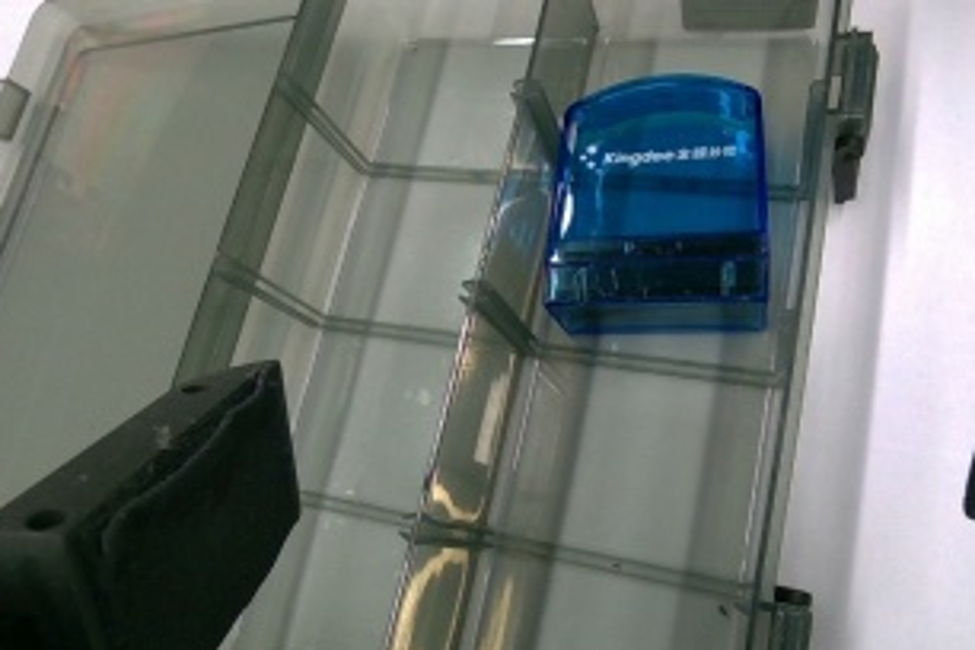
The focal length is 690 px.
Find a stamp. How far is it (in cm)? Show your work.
Location: (661, 202)
Endpoints: (657, 78), (657, 332)
Apparent size = 332 - 78 = 254 px
True size: about 6.1 cm
Distance = focal length * true size / apparent size = 690 * 6.1 / 254 = 16.6 cm
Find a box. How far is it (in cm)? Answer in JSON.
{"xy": [387, 396], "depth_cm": 18.4}
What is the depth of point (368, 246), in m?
0.198
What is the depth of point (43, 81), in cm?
25.0
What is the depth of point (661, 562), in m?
0.158
